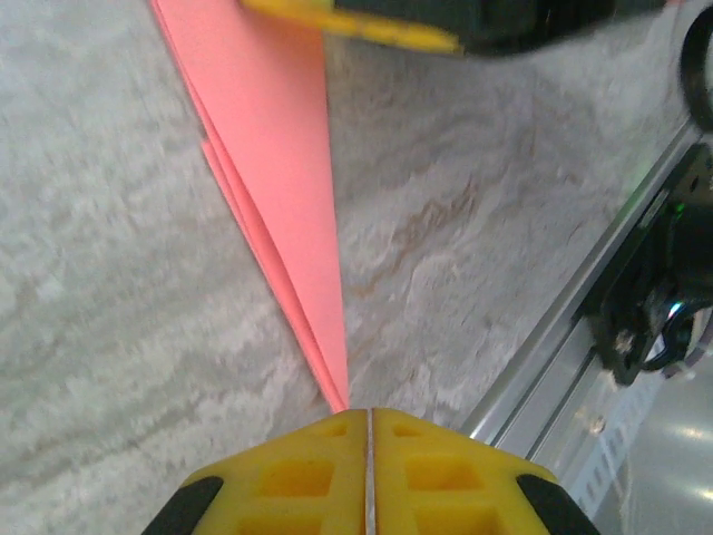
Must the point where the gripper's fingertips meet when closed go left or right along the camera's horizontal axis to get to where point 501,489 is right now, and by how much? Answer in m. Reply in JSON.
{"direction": "right", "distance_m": 0.018}

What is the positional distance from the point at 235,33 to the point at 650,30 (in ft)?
0.94

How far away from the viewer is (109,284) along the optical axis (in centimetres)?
10.8

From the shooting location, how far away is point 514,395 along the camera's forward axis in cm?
21.1

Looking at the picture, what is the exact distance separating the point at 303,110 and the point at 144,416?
99 millimetres

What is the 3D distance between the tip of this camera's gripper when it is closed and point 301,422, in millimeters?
56

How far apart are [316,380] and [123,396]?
0.06 meters

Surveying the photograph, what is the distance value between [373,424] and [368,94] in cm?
11.4

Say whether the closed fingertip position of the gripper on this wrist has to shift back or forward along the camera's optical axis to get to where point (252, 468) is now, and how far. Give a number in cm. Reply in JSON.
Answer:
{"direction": "back", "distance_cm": 2.7}

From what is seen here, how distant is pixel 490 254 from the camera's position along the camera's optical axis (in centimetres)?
19.5

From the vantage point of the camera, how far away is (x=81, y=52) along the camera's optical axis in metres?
0.10

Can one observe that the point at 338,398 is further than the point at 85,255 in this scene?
Yes

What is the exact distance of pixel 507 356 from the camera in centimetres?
20.6

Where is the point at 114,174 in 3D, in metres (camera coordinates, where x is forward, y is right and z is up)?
(0.107, -0.061, 0.023)

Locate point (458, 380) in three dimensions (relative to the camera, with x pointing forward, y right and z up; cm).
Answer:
(18.6, 4.1, -4.8)

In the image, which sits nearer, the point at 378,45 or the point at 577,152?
the point at 378,45

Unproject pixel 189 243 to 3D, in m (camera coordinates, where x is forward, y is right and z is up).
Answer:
(0.119, -0.047, 0.007)

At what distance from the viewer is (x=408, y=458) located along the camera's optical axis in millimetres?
70

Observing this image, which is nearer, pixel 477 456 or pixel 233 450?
pixel 477 456

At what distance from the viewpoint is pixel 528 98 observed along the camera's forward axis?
206 mm

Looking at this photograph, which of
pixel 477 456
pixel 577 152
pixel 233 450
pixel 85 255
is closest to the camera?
pixel 477 456

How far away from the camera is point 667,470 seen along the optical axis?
1.077 feet

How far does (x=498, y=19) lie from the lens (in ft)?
0.32

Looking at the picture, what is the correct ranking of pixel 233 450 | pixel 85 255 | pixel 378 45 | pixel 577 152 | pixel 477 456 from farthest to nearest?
pixel 577 152
pixel 378 45
pixel 233 450
pixel 85 255
pixel 477 456

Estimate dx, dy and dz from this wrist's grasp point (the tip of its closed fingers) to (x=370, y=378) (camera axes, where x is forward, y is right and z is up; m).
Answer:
(0.065, 0.002, -0.005)

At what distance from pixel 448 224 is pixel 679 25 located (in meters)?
0.28

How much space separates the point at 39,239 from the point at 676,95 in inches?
15.13
